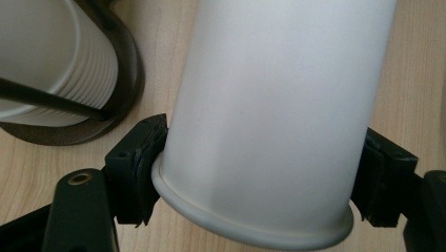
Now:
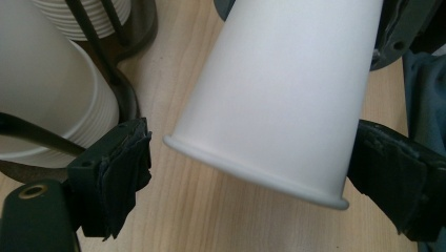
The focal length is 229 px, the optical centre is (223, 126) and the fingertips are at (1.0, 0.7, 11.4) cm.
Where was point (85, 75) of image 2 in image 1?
[67, 21]
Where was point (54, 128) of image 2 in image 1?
[36, 82]
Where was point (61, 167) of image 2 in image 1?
[65, 125]
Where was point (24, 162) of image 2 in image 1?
[24, 121]
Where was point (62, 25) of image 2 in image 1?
out of view
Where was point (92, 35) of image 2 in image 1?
out of view
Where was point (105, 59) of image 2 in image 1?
[93, 1]
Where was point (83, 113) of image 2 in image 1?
[69, 64]
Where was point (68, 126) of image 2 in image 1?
[54, 80]
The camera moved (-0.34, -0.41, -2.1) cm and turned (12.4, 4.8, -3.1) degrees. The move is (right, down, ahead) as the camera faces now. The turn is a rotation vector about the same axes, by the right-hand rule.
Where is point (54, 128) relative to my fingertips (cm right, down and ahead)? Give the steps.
Same point in image 1: (36, 82)
Lens distortion: small
Without the rotation = (36, 82) rotated by (-12.4, -4.8, 3.1) degrees = (8, 120)
Parallax in x = 8 - 54 = -46 px
Pixels from centre = 8 - 223 = -215 px
Depth = (focal length · move right - pixels from centre · move ahead) / parallax = (229 · (-0.34) - (-215) · (-2.1)) / (-46) = (-77.86 - 451.5) / (-46) = -529.36 / (-46) = 11.5 cm
Right of the camera = (x - centre x) · depth / focal length = (54 - 223) · 11.5 / 229 = -8.5 cm
Down from the camera = (y - centre y) · depth / focal length = (128 - 126) · 11.5 / 229 = 0.1 cm
From the fingertips = (right, down, depth) - fingertips = (-8.5, 0.1, 11.5) - (1.0, 0.7, 11.4) = (-9.5, -0.6, 0.1) cm
Between the fingers? no
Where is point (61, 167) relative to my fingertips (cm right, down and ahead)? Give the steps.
Same point in image 1: (65, 125)
Lens distortion: small
Without the rotation = (65, 125) rotated by (-12.4, -4.8, 3.1) degrees = (30, 167)
Parallax in x = 30 - 61 = -31 px
Pixels from centre = 30 - 223 = -193 px
Depth = (focal length · move right - pixels from centre · move ahead) / parallax = (229 · (-0.34) - (-193) · (-2.1)) / (-31) = (-77.86 - 405.3) / (-31) = -483.16 / (-31) = 15.6 cm
Right of the camera = (x - centre x) · depth / focal length = (61 - 223) · 15.6 / 229 = -11.0 cm
Down from the camera = (y - centre y) · depth / focal length = (167 - 126) · 15.6 / 229 = 2.8 cm
From the fingertips = (right, down, depth) - fingertips = (-11.0, 2.8, 15.6) - (1.0, 0.7, 11.4) = (-12.0, 2.1, 4.2) cm
Between the fingers? no
